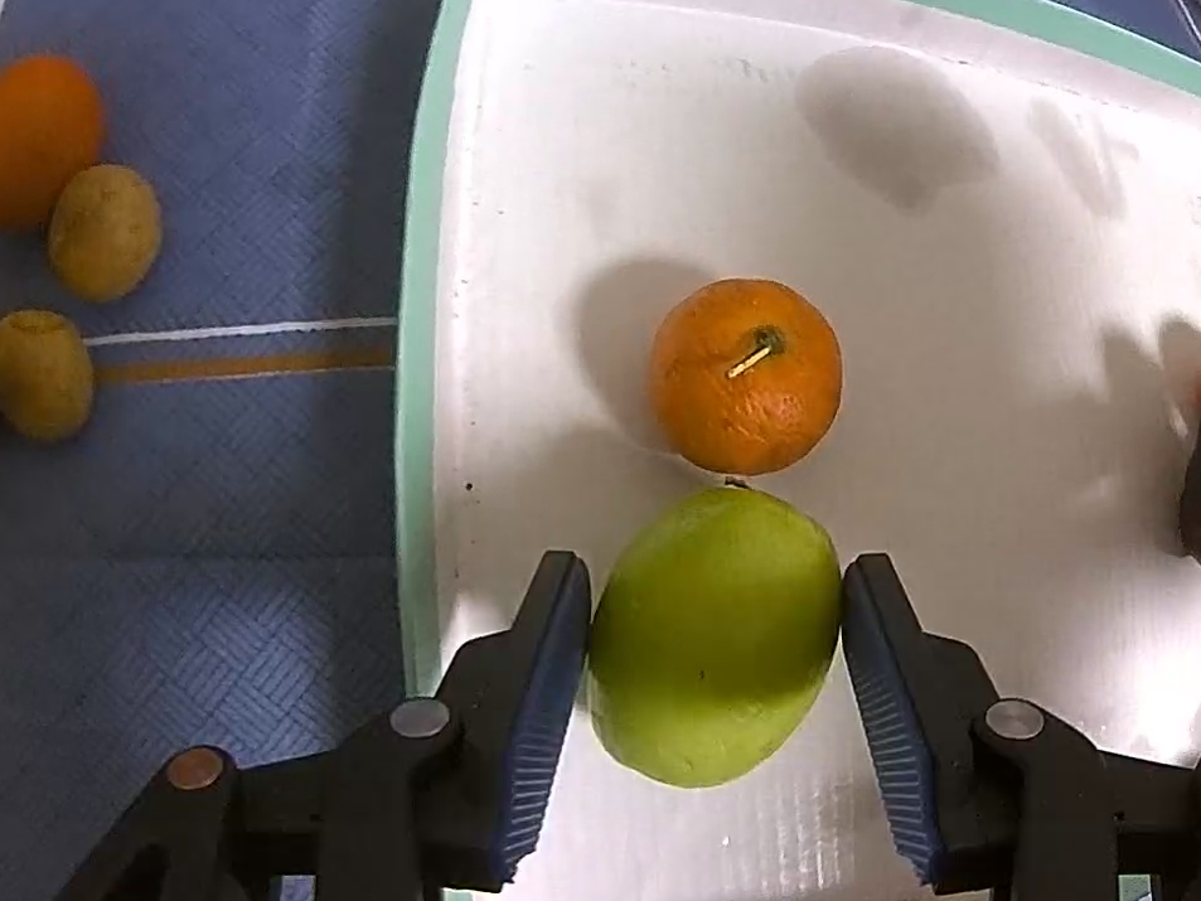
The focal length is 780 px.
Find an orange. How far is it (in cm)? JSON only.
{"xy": [745, 359], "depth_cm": 12.9}
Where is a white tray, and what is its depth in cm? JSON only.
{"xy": [1032, 212], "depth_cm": 20.0}
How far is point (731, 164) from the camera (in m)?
0.173
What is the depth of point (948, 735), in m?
0.073
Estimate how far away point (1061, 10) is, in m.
0.191
